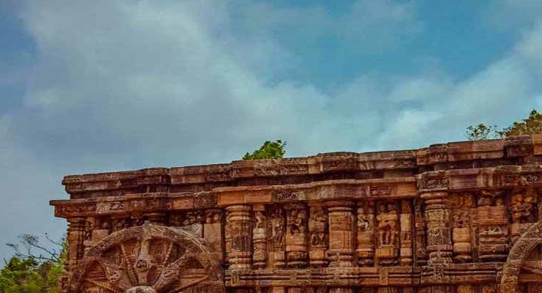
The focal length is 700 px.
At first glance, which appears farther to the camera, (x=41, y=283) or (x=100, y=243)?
(x=41, y=283)

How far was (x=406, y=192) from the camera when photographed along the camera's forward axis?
9.24 meters

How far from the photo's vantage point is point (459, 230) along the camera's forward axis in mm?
8675

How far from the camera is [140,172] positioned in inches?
437

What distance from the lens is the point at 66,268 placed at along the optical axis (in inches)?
454

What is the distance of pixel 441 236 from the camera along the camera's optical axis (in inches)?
343

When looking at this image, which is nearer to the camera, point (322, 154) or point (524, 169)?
point (524, 169)

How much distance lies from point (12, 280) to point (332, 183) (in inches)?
1327

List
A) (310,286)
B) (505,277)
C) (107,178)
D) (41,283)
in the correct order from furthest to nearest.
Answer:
(41,283) > (107,178) > (310,286) > (505,277)

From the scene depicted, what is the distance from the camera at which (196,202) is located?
10520 mm

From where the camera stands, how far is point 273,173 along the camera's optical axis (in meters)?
10.2

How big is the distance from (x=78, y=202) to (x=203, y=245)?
2.33 metres

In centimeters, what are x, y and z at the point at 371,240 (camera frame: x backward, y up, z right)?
(-942, -128, 137)

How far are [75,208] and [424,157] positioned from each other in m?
5.55

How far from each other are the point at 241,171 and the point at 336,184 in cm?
160

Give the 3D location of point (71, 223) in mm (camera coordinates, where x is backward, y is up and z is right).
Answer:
(-11412, -1224, -3130)

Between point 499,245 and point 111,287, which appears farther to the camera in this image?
point 111,287

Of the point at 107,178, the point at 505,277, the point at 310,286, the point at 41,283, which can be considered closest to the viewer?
the point at 505,277

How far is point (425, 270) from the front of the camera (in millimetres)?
8728

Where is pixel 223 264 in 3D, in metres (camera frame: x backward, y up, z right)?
(-10.21, -1.71, -0.68)

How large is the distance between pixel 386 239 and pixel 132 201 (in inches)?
156

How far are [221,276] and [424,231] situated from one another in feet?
9.67

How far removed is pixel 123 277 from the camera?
10510mm
